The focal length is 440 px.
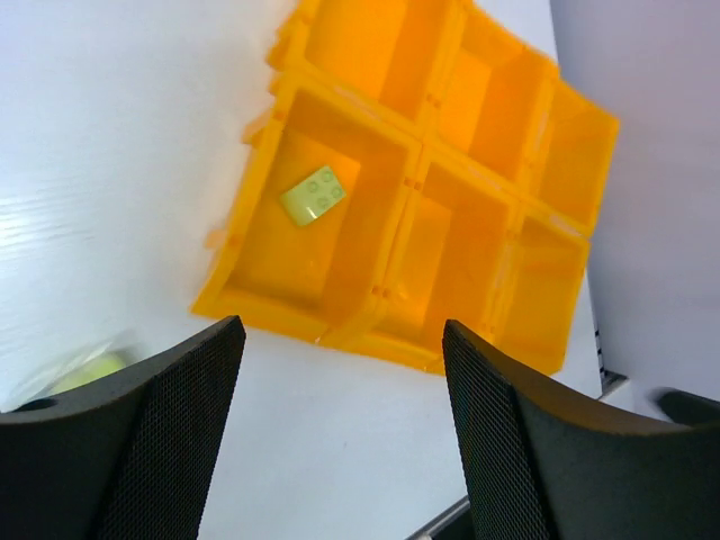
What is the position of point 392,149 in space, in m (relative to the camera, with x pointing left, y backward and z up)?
(-0.027, -0.355, 0.100)

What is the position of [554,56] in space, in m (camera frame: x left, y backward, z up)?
(-0.243, -0.542, 0.269)

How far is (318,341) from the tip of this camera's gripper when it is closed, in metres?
0.225

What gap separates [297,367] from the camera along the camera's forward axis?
395 millimetres

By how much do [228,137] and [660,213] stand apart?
1.651 feet

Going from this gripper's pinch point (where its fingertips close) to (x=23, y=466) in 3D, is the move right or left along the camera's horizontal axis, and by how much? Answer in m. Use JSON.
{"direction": "left", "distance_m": 0.035}

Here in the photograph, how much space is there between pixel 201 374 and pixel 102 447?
0.142 ft

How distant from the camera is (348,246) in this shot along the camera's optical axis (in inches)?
15.08

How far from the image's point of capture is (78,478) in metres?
0.063

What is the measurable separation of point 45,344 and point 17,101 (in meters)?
0.163

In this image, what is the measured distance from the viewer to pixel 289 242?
1.253ft

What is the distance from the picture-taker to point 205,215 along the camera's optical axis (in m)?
0.348

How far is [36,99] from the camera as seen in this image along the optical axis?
29.0cm

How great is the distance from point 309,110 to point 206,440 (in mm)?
270

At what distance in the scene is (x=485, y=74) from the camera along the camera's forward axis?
47.6 cm

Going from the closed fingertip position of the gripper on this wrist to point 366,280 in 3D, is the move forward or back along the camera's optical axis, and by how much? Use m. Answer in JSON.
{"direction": "forward", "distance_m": 0.194}

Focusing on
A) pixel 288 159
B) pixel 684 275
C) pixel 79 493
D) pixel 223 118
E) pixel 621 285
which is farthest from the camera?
pixel 621 285

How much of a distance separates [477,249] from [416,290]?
0.244 ft

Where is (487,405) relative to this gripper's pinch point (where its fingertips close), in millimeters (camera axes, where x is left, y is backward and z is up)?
(-36, 48, -13)

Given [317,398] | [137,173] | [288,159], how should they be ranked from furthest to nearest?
[317,398] → [288,159] → [137,173]

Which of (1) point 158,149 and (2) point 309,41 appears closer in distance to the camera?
(1) point 158,149

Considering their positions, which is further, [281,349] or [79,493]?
[281,349]

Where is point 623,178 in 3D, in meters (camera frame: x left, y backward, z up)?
(-0.335, -0.550, 0.119)

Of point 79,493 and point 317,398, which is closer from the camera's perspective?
point 79,493

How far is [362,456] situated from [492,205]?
274 mm

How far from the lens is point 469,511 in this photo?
19.69 inches

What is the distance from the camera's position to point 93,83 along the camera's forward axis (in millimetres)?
305
